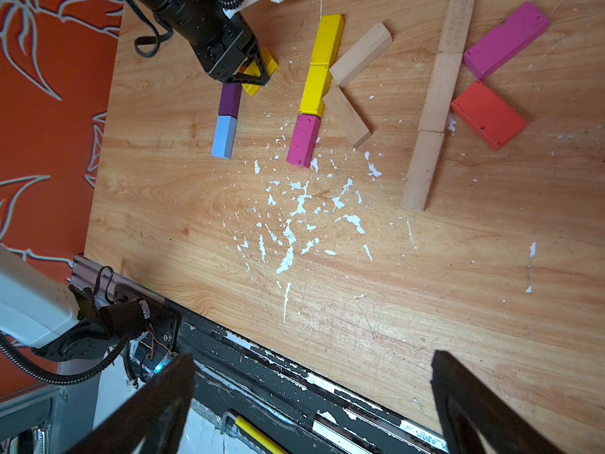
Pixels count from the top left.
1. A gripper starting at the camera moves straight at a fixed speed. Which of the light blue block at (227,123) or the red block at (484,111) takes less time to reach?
The red block
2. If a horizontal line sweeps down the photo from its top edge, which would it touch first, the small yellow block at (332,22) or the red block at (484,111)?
The small yellow block
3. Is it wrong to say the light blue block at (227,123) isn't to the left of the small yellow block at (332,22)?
Yes
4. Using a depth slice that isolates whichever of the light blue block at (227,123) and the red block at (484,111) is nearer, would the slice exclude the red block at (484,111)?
No
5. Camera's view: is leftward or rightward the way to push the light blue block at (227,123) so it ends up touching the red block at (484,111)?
Rightward
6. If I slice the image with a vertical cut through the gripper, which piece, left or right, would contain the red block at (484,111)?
Right
